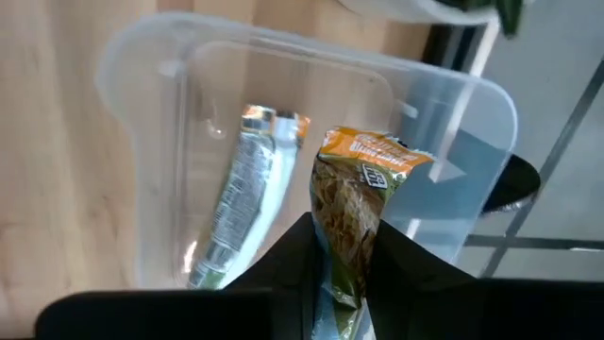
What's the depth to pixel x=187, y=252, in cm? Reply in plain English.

Somewhere near 20.3 centimetres.

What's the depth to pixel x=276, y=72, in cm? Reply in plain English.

Somewhere near 16.3 centimetres.

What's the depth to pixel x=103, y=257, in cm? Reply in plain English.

Somewhere near 19.2 centimetres.

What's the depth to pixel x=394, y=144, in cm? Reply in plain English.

Somewhere near 9.6 centimetres.

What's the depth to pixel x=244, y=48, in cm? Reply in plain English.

Somewhere near 15.5 centimetres.

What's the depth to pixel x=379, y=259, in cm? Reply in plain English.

Somewhere near 7.7 centimetres.

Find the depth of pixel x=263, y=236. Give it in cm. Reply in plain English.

It's about 16.9 centimetres away.

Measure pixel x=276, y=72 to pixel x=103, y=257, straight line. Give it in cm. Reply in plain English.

Roughly 15.8 centimetres.

